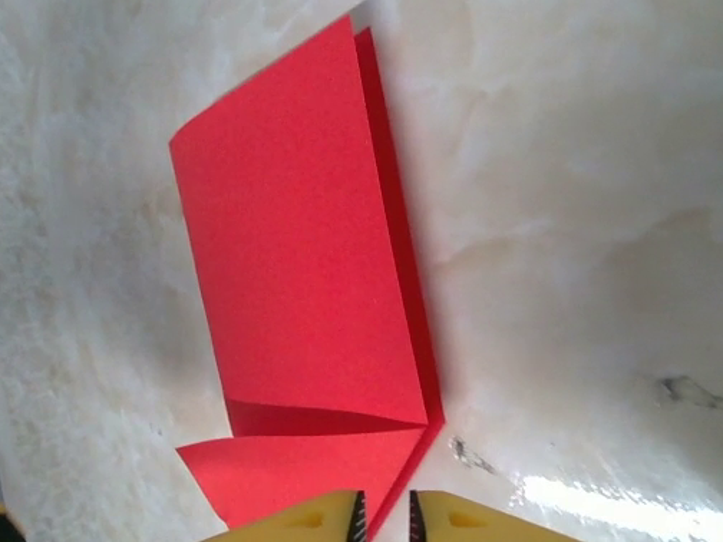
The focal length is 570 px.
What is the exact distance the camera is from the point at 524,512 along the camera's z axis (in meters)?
0.121

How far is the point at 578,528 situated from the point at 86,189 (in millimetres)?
268

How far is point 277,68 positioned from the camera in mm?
156

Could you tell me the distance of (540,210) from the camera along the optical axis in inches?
4.33

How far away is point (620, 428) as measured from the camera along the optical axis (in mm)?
103

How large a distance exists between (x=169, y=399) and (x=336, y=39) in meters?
0.176

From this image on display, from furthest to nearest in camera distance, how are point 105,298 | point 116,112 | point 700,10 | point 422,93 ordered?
point 105,298 → point 116,112 → point 422,93 → point 700,10

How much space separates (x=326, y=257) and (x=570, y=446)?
7.6cm

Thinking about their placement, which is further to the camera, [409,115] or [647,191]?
[409,115]

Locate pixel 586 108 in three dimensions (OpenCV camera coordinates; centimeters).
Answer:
(4.0, -2.9, 10.1)

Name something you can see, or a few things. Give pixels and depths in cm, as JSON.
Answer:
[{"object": "paper", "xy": [304, 270], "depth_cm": 15.8}]

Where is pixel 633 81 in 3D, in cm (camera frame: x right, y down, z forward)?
(4.6, -3.2, 9.5)

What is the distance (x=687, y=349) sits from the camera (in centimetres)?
9.3

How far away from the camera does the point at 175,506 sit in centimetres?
26.1

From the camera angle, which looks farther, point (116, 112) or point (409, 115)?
point (116, 112)

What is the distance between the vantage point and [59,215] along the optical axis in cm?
32.1

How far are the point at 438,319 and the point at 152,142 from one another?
0.492 feet

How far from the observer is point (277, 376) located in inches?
6.83
